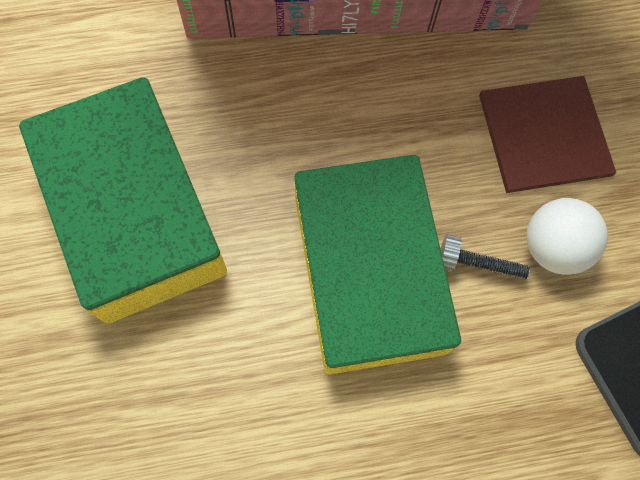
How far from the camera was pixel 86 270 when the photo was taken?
32.9cm

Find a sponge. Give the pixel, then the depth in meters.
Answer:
(374, 264), 0.342 meters

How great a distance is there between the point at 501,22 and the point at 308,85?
122 mm

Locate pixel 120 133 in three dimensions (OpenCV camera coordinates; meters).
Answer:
(-0.101, -0.054, 0.351)

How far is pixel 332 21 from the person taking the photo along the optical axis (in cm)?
40.5

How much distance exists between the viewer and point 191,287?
36.2 cm

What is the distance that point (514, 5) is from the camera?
39.9 centimetres

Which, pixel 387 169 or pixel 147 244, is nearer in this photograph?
pixel 147 244

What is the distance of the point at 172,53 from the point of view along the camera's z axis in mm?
412

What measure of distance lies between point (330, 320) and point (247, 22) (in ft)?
0.61

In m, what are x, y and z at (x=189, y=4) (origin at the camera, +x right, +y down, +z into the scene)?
(-0.072, -0.130, 0.384)

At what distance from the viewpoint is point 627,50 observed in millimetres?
420

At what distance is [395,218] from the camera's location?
1.148ft

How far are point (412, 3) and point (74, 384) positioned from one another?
0.903 ft

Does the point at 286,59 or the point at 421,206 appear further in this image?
the point at 286,59

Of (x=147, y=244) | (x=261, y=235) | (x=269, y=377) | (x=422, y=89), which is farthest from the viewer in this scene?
(x=422, y=89)

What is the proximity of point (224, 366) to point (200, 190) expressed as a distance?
0.323 ft

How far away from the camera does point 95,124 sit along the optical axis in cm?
35.2

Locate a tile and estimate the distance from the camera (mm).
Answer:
(546, 134), 395 mm
